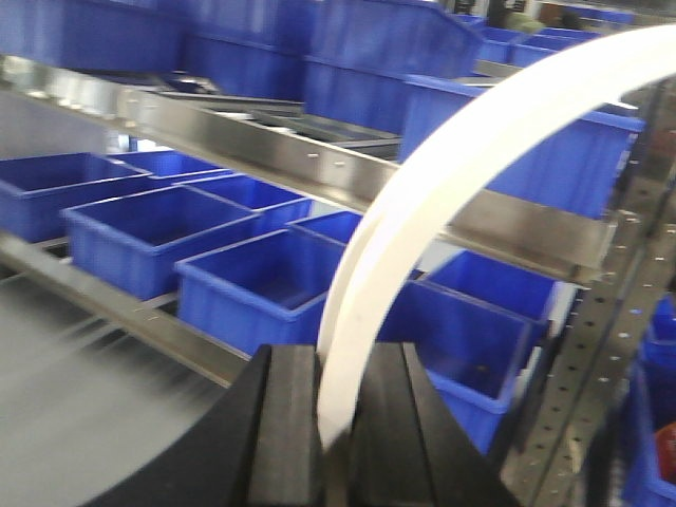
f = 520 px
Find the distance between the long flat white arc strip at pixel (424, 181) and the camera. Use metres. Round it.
The long flat white arc strip at pixel (424, 181) sits about 0.09 m away.

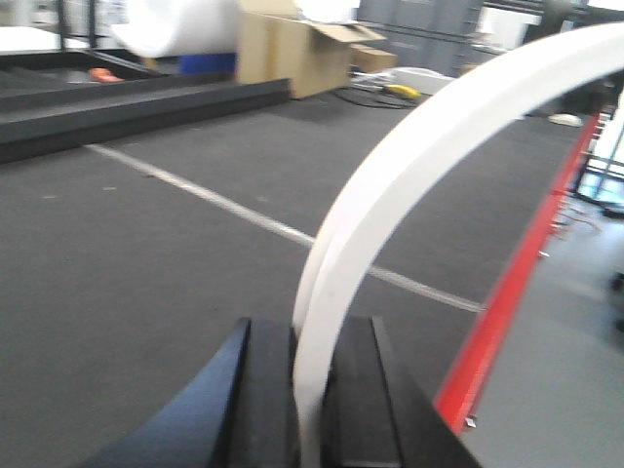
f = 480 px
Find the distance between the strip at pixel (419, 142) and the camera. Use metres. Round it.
The strip at pixel (419, 142) sits about 0.09 m away.

